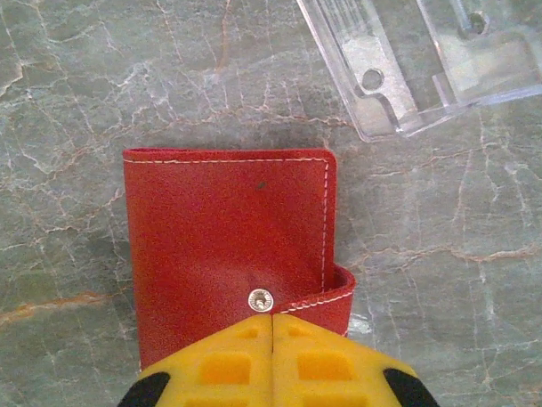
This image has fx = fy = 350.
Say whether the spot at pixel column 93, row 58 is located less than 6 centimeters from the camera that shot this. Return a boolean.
False
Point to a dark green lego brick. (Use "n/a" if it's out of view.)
n/a
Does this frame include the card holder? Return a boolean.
True
